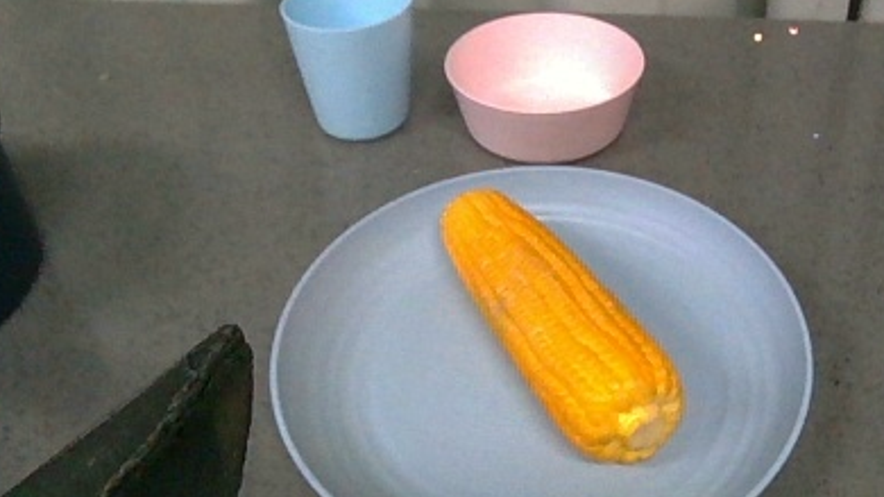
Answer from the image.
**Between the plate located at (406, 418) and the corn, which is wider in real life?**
the plate

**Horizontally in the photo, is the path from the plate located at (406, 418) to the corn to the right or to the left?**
right

